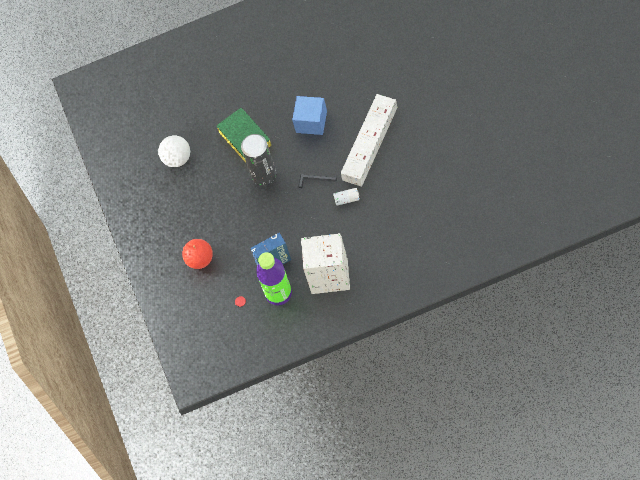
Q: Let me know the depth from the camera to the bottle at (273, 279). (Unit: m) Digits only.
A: 3.35
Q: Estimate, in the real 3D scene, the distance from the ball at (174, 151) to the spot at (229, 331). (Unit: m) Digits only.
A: 0.41
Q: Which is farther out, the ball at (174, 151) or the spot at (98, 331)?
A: spot at (98, 331)
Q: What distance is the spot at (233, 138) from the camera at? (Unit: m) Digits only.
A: 3.60
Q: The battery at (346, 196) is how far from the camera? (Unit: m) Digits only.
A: 3.52
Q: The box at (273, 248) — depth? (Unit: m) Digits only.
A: 3.42
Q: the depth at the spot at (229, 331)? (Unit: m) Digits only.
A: 3.45
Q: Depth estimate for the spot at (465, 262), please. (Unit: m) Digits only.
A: 3.44
